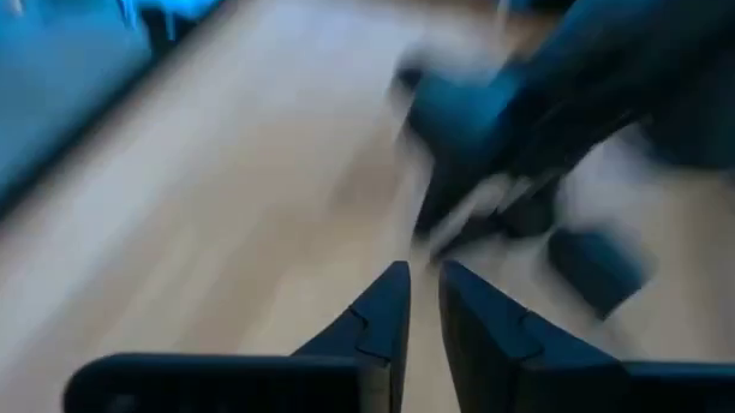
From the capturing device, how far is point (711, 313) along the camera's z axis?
23.4 cm

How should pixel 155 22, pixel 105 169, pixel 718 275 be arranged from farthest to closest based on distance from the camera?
1. pixel 155 22
2. pixel 105 169
3. pixel 718 275

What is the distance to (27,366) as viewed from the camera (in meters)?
0.253

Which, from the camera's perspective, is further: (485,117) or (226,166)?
(226,166)

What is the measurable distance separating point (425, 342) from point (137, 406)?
0.221 metres

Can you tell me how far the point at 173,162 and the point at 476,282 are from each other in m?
0.316

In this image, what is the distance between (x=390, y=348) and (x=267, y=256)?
0.232 m

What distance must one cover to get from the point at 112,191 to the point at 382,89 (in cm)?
24.6

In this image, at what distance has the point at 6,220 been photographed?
0.315m

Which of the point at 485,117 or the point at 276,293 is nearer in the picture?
the point at 485,117

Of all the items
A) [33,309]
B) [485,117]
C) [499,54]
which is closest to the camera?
[485,117]

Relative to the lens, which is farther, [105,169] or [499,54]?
[499,54]

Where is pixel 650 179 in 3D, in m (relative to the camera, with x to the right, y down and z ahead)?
(0.214, -0.020, 0.288)

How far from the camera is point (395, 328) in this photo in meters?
0.068

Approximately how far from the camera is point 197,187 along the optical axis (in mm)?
318

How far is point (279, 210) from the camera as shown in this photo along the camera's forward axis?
0.300 meters

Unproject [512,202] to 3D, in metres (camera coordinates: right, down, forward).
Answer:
(0.084, -0.002, 0.223)

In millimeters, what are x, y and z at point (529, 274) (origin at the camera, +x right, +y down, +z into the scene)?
(108, 45, 257)

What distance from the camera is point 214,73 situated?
390 mm

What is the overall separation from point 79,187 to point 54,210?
0.025 m

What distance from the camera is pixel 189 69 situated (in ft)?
1.305

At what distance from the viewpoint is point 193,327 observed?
0.257 meters

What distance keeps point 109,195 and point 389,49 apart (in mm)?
284
